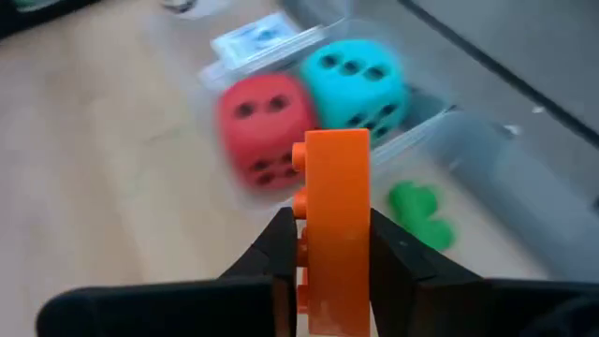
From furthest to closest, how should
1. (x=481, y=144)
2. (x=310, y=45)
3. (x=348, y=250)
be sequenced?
(x=310, y=45) → (x=481, y=144) → (x=348, y=250)

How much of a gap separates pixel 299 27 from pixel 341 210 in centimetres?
38.4

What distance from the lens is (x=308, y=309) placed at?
0.303ft

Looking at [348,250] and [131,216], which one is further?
[131,216]

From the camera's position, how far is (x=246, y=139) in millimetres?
246

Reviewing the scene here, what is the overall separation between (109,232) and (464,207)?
1.165 ft

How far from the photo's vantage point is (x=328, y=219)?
0.297 feet

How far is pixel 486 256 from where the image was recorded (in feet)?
0.888

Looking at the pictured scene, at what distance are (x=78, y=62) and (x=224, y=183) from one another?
0.308 meters

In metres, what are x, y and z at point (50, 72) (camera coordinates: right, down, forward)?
(-0.355, -0.136, 0.424)

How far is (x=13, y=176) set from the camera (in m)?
0.343

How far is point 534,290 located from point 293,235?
2.21 inches

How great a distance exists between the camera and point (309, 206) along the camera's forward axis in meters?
0.091

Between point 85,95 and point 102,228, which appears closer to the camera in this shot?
point 102,228

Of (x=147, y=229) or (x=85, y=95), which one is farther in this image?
(x=85, y=95)

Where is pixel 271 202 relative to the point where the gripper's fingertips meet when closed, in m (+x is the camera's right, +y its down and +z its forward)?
(-0.040, 0.016, 0.200)

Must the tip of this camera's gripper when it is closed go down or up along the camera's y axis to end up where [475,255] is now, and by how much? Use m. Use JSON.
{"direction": "down", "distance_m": 0.059}

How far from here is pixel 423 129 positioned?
24.0cm

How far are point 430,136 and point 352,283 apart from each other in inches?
7.88

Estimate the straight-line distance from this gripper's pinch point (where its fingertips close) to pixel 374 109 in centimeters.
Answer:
17.8

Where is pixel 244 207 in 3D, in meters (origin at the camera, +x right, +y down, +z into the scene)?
(-0.058, 0.039, 0.312)

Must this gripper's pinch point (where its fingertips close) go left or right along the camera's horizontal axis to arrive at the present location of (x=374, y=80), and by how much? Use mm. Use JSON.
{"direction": "right", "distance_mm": 54}

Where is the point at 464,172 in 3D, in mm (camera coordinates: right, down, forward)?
(156, 3, 289)

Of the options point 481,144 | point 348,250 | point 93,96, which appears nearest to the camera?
point 348,250

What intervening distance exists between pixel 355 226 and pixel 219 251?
9.19 inches

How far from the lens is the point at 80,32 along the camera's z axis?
463mm

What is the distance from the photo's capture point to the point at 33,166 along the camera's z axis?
347 millimetres
